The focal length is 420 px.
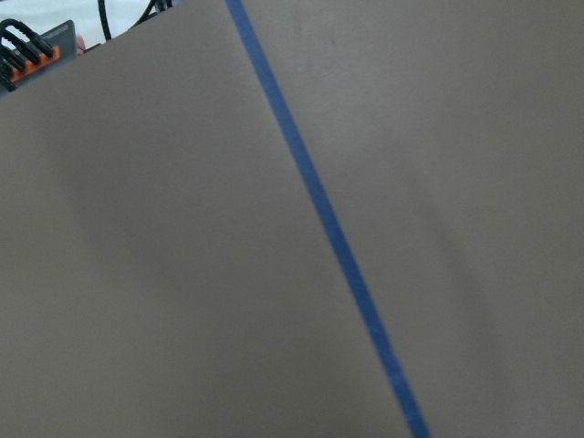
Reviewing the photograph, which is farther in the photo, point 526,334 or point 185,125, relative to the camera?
point 185,125

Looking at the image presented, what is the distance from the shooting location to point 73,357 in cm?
27.7

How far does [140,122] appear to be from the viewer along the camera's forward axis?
29.0cm

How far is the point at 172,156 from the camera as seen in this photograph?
0.932 feet

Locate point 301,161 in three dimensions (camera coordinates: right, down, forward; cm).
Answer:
(0.5, -3.7, 27.2)

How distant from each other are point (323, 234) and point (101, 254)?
0.149 m

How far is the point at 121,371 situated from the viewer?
0.271 m

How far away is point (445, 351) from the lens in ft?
0.811

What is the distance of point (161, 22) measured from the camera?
0.296 m

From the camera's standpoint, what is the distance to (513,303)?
0.245 metres

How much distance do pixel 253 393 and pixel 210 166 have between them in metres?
0.146

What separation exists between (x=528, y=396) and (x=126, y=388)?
0.242 metres

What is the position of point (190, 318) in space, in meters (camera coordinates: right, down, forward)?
(-0.066, 0.064, 0.269)

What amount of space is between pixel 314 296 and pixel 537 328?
0.130 meters

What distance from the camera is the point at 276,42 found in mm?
283

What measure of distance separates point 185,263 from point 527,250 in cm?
20.9

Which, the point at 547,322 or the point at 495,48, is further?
the point at 495,48

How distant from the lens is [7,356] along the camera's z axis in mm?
283

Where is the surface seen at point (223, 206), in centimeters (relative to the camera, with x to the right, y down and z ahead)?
(-4.6, -0.7, 27.5)

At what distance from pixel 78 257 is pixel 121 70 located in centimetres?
13.3
